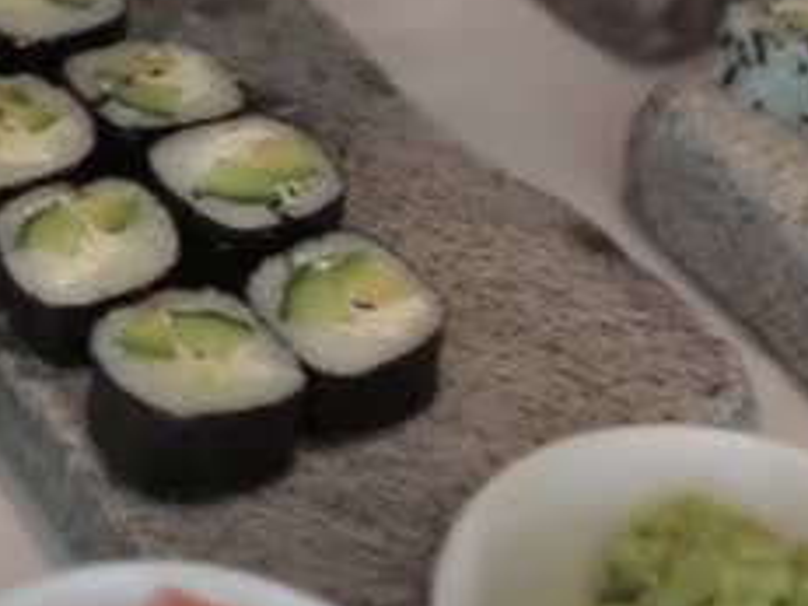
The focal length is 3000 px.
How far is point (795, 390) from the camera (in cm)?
62.5
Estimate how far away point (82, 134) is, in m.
0.637
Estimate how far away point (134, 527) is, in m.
0.567
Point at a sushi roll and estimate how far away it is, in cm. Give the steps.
Pixel: (190, 397)
Edge pixels: (92, 334), (292, 460)
Size in pixels = sqrt((292 - 92)^2 + (460 - 334)^2) = 236 px
Physical size ≈ 4.5 cm
Depth = focal length * physical size / size in pixels = 3000 * 4.5 / 236 = 57.2 cm
